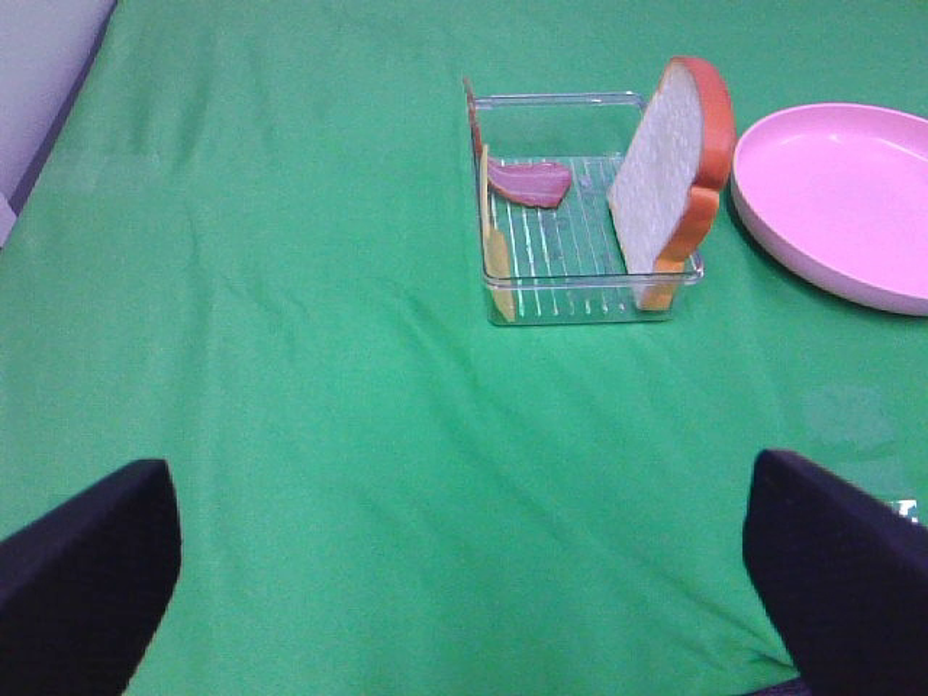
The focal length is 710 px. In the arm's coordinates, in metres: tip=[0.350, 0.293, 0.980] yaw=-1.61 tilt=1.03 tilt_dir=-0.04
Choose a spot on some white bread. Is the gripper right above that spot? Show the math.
White bread: at (672, 177)
Going straight down, the gripper lands: below the image
Error right in the image ≈ 0.127 m
Error up in the image ≈ 0.274 m
Image right, in the arm's axes = (cos(yaw), sin(yaw)) = (cos(-1.61), sin(-1.61)) = (-0.039, -0.999)
Image up, in the arm's axes = (-sin(yaw), cos(yaw)) = (0.999, -0.039)
Move = error right × image right + error up × image up = 0.127 × (-0.039, -0.999) + 0.274 × (0.999, -0.039) = (0.269, -0.138) m
New position = tip + move = (0.350, 0.293) + (0.269, -0.138) = (0.619, 0.155) m
Length of the move = √(0.269² + (-0.138)²) = 0.302 m
Lined up (within 0.02 m)? 0.302 ≥ 0.02, so no
